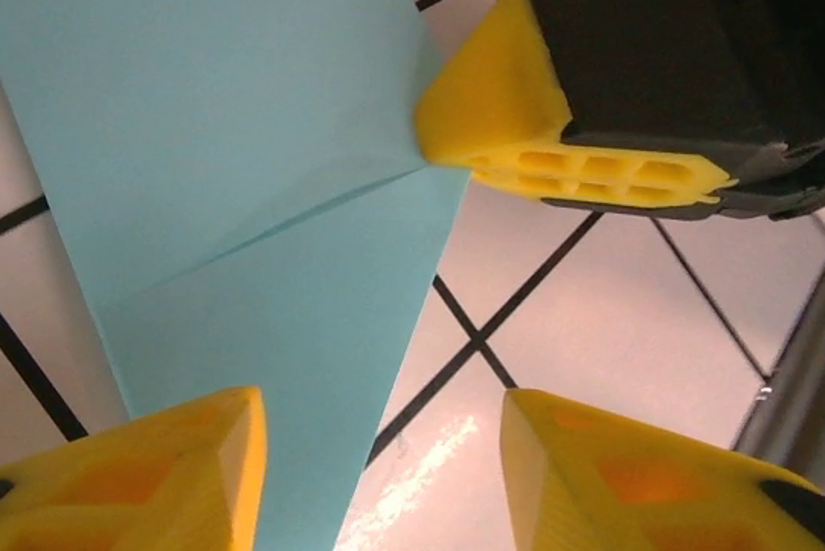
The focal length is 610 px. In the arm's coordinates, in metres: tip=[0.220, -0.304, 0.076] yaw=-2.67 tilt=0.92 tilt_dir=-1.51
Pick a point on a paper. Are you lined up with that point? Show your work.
Paper: pixel (209, 118)
Spot straight below the gripper: (253, 421)
Offset right in the image ≈ -0.019 m
Offset up in the image ≈ 0.078 m
Image right, in the arm's axes = (cos(yaw), sin(yaw)) = (cos(-2.67), sin(-2.67)) = (-0.891, -0.454)
Image up, in the arm's axes = (-sin(yaw), cos(yaw)) = (0.454, -0.891)
Move = offset right × image right + offset up × image up = -0.019 × (-0.891, -0.454) + 0.078 × (0.454, -0.891) = (0.052, -0.061) m
Goal = tip + move = (0.220, -0.304) + (0.052, -0.061) = (0.272, -0.365) m
Length of the move = √(0.052² + (-0.061)²) = 0.080 m
Lined up (within 0.02 m)? 0.080 ≥ 0.02, so no
